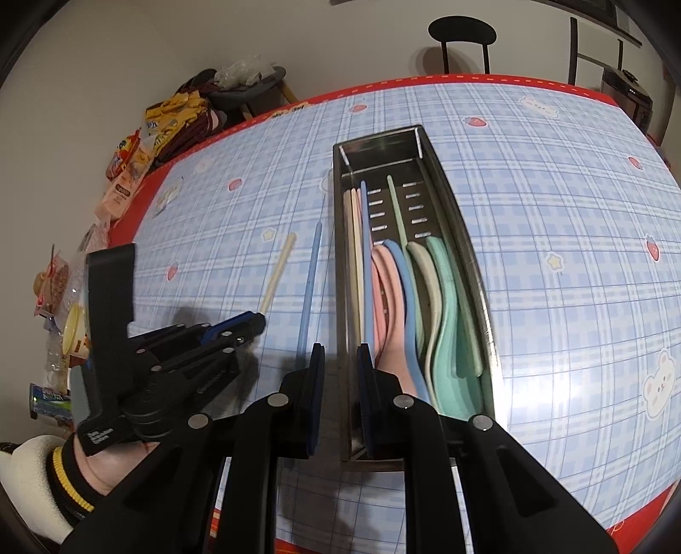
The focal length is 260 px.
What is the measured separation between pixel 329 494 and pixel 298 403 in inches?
5.60

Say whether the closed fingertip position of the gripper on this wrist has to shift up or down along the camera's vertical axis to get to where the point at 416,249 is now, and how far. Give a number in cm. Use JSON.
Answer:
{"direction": "up", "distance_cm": 6.3}

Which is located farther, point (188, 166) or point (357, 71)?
point (357, 71)

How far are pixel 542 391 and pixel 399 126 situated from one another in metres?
0.331

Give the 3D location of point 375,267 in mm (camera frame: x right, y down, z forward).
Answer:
(29, -12, 205)

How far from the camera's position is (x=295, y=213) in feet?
0.922

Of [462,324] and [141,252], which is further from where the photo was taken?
[141,252]

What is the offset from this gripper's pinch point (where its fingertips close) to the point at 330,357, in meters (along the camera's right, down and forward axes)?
(-0.008, 0.022, 0.071)

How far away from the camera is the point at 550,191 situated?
0.187 meters

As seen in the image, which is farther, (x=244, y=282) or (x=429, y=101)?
(x=429, y=101)

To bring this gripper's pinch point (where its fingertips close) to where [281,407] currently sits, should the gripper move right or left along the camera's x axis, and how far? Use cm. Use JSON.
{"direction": "left", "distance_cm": 1.9}

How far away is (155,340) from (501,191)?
33.3 centimetres

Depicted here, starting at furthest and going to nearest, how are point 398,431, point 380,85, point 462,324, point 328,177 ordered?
point 380,85 → point 328,177 → point 462,324 → point 398,431

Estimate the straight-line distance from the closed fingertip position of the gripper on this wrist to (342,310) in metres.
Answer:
0.047

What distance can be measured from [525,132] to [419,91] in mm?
184

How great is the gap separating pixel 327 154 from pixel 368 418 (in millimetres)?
317

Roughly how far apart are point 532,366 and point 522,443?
57 millimetres

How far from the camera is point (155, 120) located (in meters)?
0.678

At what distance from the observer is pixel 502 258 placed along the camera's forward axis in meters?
0.184

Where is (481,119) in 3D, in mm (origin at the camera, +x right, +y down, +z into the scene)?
(185, -214, 255)

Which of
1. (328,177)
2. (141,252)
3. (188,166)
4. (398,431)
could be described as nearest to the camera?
(398,431)

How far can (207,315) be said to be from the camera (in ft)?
0.870

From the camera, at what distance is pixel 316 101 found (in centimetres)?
40.3

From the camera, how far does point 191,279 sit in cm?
30.2

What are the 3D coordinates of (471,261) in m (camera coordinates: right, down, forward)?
(0.085, -0.014, 0.153)

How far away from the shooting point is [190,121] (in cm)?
62.6

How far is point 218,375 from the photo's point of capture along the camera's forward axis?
0.464 ft
